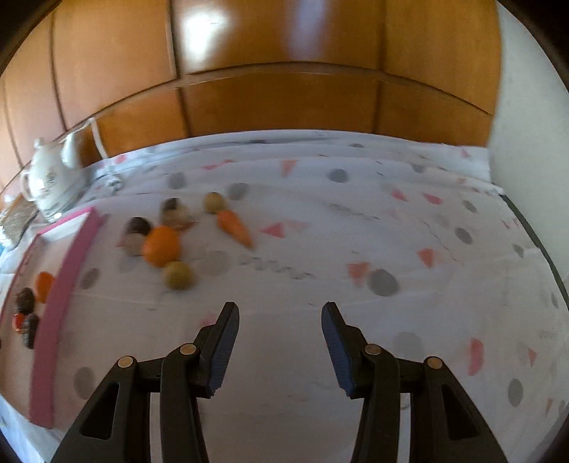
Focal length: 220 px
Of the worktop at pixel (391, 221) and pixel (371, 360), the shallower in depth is pixel (371, 360).
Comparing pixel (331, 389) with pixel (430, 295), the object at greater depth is pixel (430, 295).
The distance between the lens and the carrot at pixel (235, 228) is 8 inches.
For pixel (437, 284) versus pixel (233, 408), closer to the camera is pixel (233, 408).
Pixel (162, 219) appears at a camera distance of 8 inches.
